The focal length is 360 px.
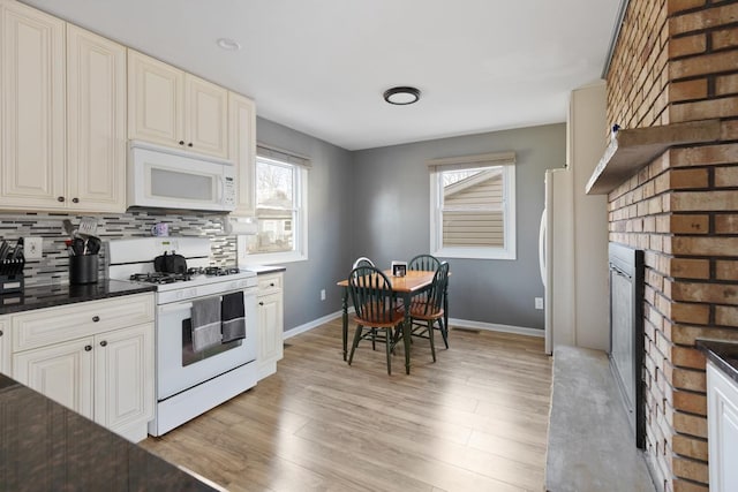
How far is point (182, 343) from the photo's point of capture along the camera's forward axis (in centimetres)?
225

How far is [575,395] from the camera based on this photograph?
6.59 ft

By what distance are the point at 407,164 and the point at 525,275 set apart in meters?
2.05

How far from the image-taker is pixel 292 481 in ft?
5.80

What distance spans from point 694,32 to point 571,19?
1080 mm

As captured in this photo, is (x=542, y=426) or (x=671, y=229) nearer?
(x=671, y=229)

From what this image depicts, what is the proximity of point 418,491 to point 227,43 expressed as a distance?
278 cm

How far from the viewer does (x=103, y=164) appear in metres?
2.22

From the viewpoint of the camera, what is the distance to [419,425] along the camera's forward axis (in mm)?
2256

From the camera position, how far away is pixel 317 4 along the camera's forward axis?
193cm

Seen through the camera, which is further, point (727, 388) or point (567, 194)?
point (567, 194)

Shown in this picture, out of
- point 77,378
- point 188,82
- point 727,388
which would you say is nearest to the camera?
point 727,388

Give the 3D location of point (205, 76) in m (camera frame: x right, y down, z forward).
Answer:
(-1.25, -1.30, 2.76)

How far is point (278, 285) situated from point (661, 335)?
260 centimetres

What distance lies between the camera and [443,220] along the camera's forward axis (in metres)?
4.66

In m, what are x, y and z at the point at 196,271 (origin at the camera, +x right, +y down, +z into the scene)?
(-1.31, 0.19, 2.73)

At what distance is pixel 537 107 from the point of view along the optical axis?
3.49 metres

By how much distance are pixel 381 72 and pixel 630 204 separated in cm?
189

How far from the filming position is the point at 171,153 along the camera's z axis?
2.51 m

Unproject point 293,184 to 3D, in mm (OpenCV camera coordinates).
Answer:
(-912, -738, 4344)

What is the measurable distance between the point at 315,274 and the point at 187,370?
237cm

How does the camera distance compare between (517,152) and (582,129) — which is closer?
(582,129)

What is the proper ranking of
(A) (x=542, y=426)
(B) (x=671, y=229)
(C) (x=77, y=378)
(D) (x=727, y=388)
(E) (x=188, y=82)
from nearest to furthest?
(D) (x=727, y=388), (B) (x=671, y=229), (C) (x=77, y=378), (A) (x=542, y=426), (E) (x=188, y=82)
